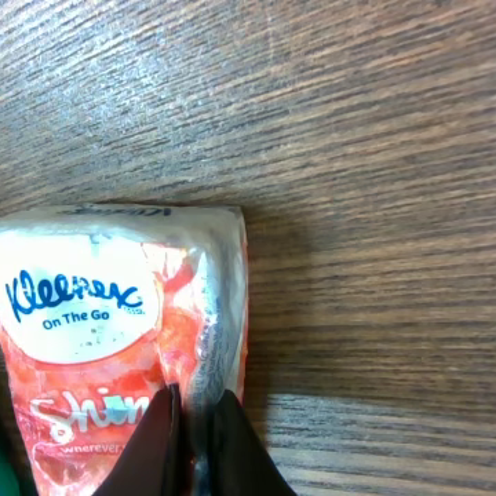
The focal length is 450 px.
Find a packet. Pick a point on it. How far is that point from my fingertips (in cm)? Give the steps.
Where the fingertips would meet: pixel (195, 411), depth ≈ 9.5 cm
Packet: pixel (108, 283), depth ≈ 7.9 cm
Forward = object depth - fingertip depth = 7.9 - 9.5 = -1.6 cm
Right of the fingertips ≈ -1.6 cm
Down from the fingertips ≈ -2.8 cm
Distance = √(forward² + right² + down²) = √((-1.6)² + (-1.6)² + (-2.8)²) = 3.6 cm
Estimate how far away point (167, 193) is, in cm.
9.4
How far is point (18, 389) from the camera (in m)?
0.096
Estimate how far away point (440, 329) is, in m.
0.078
